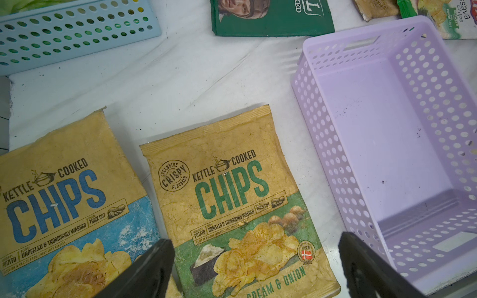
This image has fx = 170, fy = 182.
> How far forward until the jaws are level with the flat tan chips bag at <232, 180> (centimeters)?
Roughly 15.2 centimeters.
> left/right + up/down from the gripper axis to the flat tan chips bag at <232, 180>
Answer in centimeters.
1.8 centimeters to the left, 7.2 centimeters down.
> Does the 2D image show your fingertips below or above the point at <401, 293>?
Above.
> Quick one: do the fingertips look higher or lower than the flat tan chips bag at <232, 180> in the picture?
Lower.
